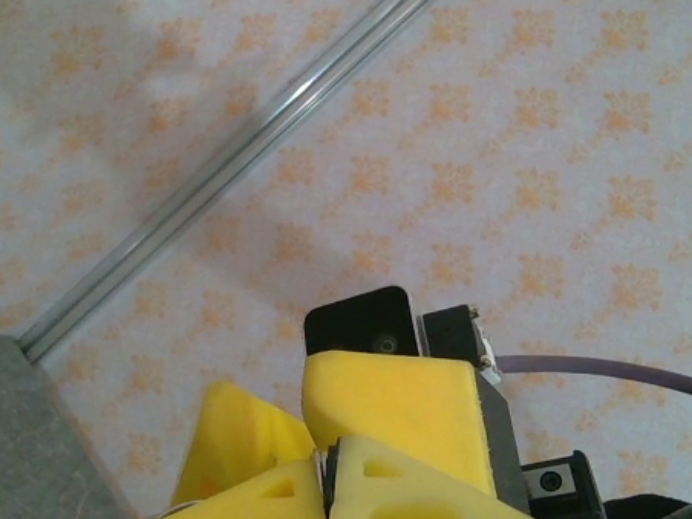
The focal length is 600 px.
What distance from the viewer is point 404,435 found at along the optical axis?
10.8 cm

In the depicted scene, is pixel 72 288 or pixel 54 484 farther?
pixel 72 288

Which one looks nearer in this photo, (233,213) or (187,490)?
(187,490)

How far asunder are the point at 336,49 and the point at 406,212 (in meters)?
0.210

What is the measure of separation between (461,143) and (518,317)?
0.677 feet

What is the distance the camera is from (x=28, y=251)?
62.8 cm

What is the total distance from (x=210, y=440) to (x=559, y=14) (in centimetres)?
70.3

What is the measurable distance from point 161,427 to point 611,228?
568 mm

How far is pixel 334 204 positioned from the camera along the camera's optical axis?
2.354 ft

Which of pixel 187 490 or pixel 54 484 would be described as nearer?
pixel 187 490

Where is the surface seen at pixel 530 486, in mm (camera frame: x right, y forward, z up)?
(51, 169, -63)

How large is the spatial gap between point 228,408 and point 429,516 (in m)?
0.058

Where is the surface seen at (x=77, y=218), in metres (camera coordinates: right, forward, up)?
(-0.292, 0.640, 0.045)

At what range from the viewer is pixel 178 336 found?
2.431 ft

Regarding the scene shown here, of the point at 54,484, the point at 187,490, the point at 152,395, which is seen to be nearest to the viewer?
the point at 187,490

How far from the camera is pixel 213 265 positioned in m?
0.741

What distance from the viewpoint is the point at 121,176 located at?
0.636 meters

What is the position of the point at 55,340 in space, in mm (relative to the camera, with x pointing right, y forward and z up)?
(-371, 754, -104)

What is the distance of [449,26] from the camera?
0.711m

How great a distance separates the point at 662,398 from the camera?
620mm

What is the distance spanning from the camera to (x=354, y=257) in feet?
2.315

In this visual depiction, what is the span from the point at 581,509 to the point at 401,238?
0.544 m

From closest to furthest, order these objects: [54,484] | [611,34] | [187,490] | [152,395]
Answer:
[187,490] → [54,484] → [611,34] → [152,395]
